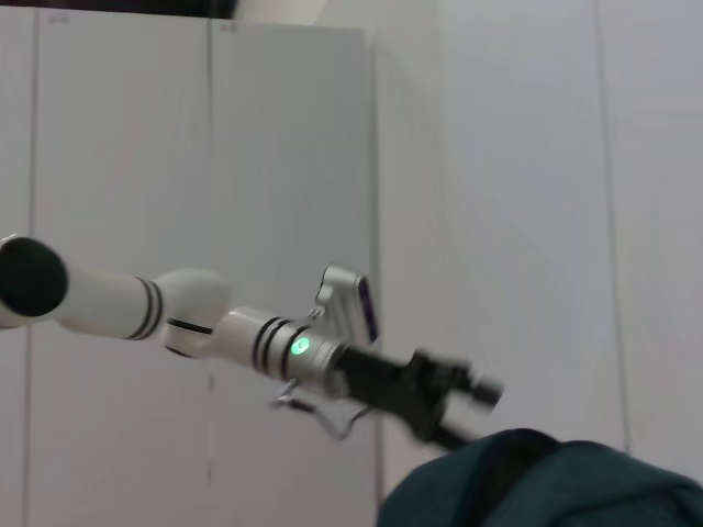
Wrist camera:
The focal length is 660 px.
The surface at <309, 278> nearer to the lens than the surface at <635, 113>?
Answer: no
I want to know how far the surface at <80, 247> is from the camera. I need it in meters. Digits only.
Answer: 1.35
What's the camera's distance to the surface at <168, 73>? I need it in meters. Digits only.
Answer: 1.39
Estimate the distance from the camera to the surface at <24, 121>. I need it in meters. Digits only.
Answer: 1.33
